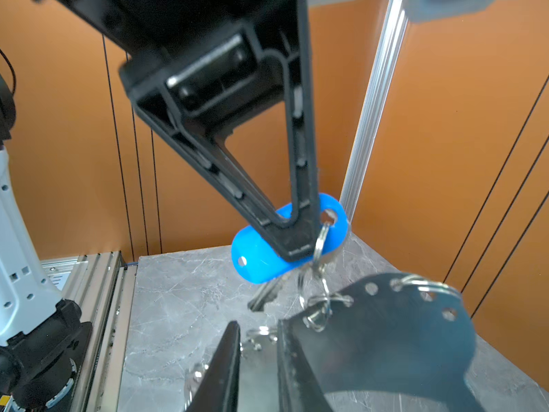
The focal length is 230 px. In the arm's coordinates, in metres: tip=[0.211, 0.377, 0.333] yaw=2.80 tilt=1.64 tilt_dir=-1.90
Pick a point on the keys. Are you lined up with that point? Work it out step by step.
Keys: at (264, 295)
Going straight down, the gripper lands: below the image
Error right in the image ≈ 0.002 m
Error up in the image ≈ 0.009 m
Image right, in the arm's axes = (cos(yaw), sin(yaw)) = (cos(2.80), sin(2.80)) = (-0.942, 0.335)
Image up, in the arm's axes = (-sin(yaw), cos(yaw)) = (-0.335, -0.942)
Move = error right × image right + error up × image up = 0.002 × (-0.942, 0.335) + 0.009 × (-0.335, -0.942) = (-0.005, -0.008) m
Target = tip + move = (0.211, 0.377) + (-0.005, -0.008) = (0.206, 0.369) m
Distance to move = √((-0.005)² + (-0.008)²) = 0.009 m
Lined up (within 0.02 m)? 0.009 < 0.02, so yes
